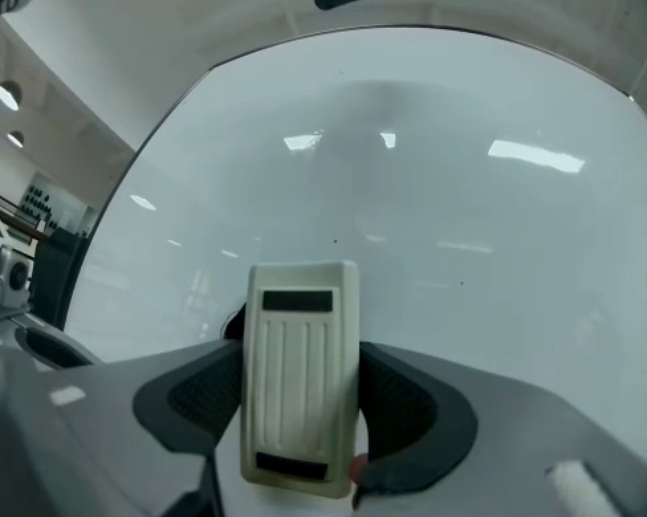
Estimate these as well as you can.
How far from the camera would you say the spot at (305, 359) is?
8.3 centimeters.

The spot at (340, 333) is how far from the camera?
8.6 centimeters.

Guess how far the spot at (336, 393) is from the lens.
7.6 centimeters.

What's the camera depth reading for the spot at (285, 362)?
8.2 centimeters.

Let me check the distance from the spot at (305, 359) to the spot at (336, 393).
1.9 centimeters.

